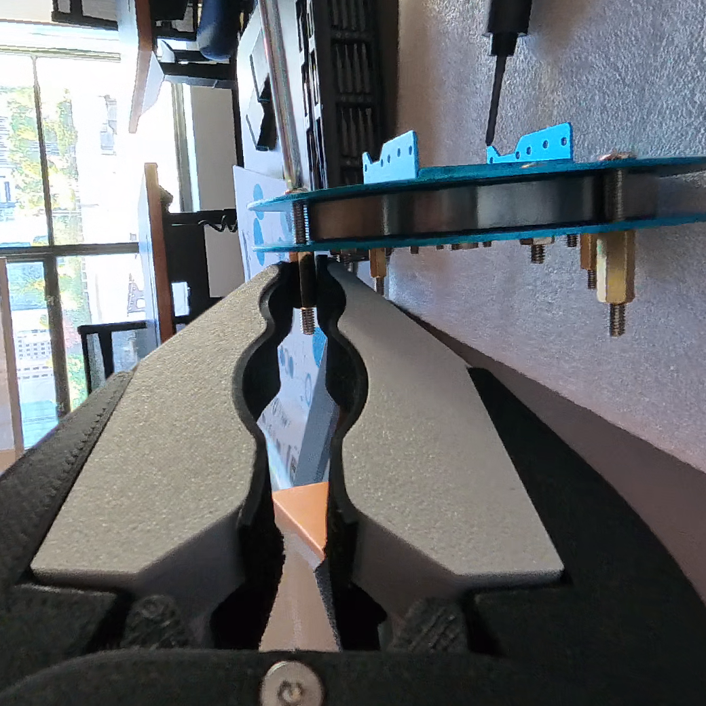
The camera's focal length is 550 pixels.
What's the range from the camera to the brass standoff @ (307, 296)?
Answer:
around 13 cm
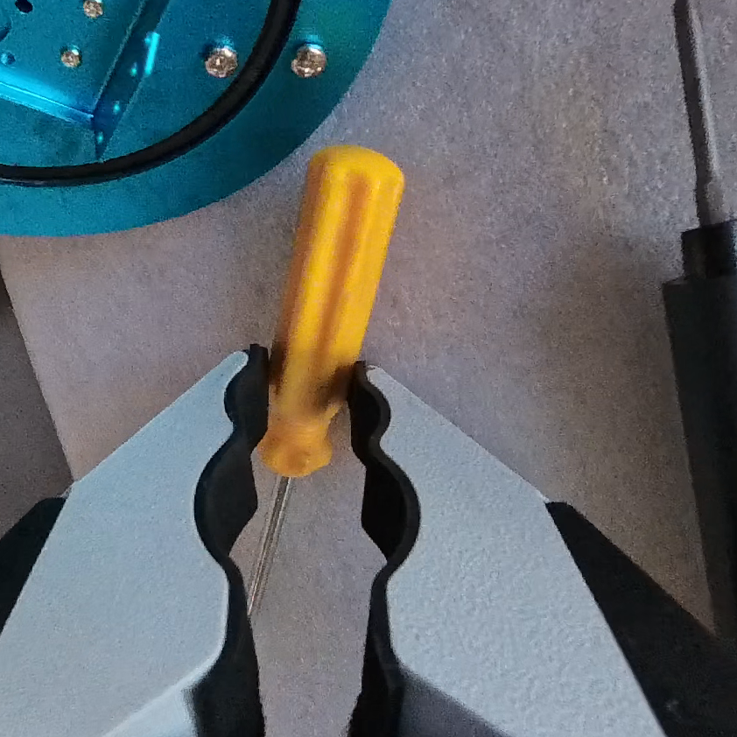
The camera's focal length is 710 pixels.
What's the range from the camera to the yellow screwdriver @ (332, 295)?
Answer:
around 13 cm
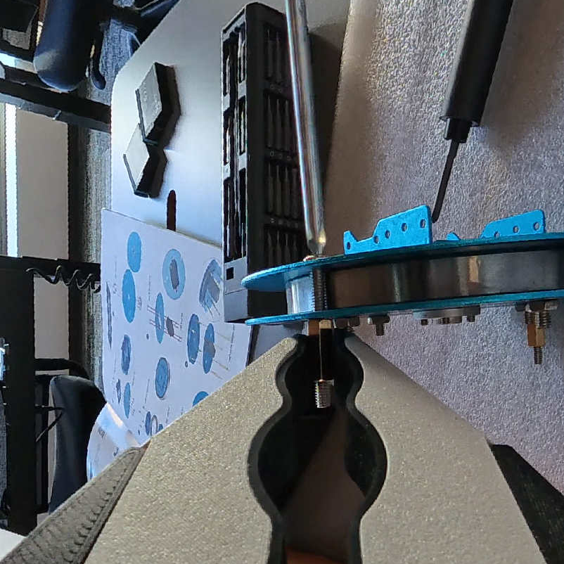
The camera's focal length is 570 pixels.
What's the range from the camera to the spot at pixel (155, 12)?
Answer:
around 206 cm
